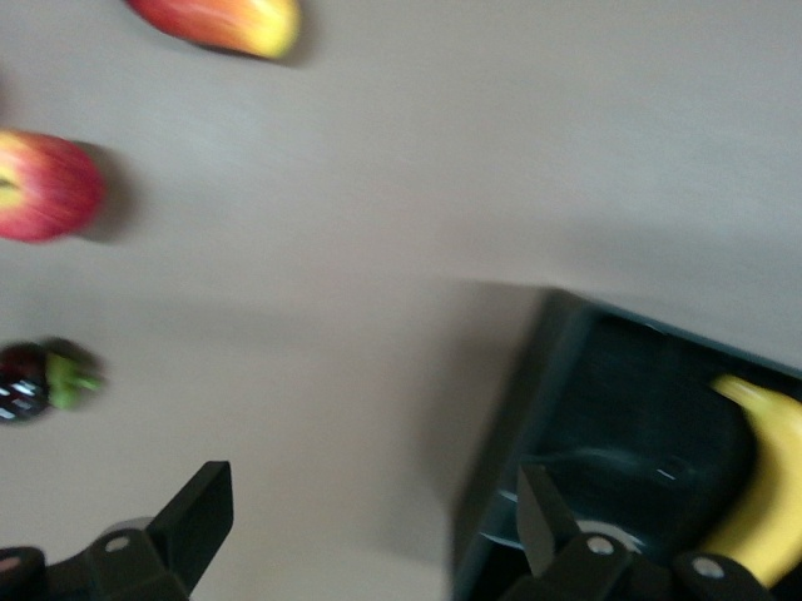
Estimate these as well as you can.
| shift to point the jaws at the apple at (43, 183) | 214 mm left and 126 mm up |
| the box at (564, 413) left-right relation to gripper | Right |
| distance from fingertips to the banana at (766, 488) | 363 mm |
